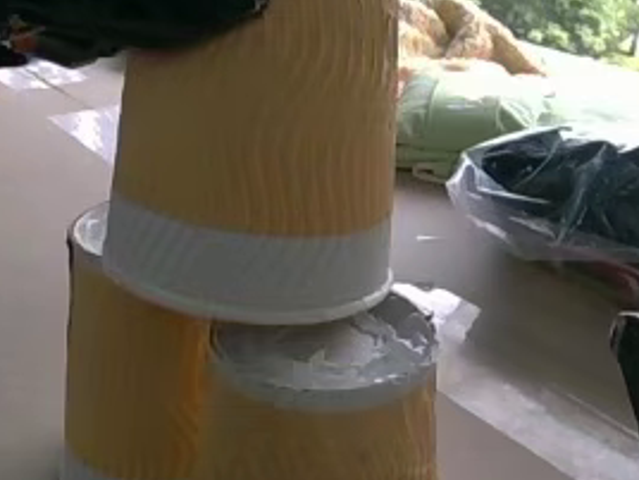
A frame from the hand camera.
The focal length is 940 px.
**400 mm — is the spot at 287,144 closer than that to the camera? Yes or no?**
yes

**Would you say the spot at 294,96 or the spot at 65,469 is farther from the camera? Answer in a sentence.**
The more distant is the spot at 65,469.

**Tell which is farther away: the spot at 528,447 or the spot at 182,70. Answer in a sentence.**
I'd go with the spot at 528,447.

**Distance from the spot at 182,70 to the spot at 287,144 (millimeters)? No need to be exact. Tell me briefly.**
Best guess: 28 mm.

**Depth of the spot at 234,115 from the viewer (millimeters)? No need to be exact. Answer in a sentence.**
I'd say 207 mm.

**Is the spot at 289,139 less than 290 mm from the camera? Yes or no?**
yes

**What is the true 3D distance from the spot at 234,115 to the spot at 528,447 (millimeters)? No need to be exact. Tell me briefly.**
About 179 mm.

